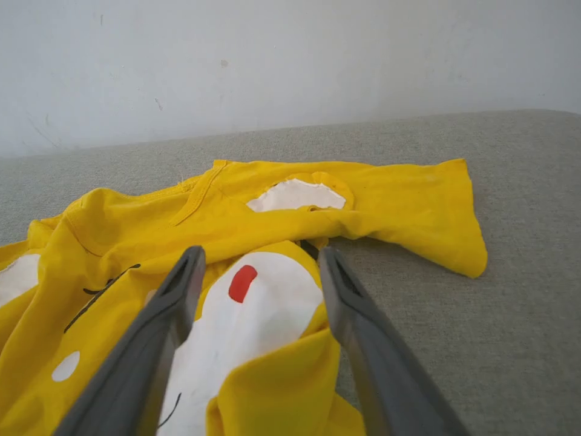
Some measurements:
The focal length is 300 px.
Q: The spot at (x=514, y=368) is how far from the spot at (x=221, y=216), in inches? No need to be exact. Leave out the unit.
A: 8
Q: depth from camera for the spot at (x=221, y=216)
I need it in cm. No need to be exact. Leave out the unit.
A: 23
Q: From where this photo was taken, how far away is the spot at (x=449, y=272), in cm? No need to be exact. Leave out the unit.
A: 19
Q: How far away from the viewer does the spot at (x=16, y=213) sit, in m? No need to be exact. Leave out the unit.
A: 0.28
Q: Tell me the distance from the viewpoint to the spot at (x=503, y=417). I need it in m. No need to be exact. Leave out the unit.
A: 0.14
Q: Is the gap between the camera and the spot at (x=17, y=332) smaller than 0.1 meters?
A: no
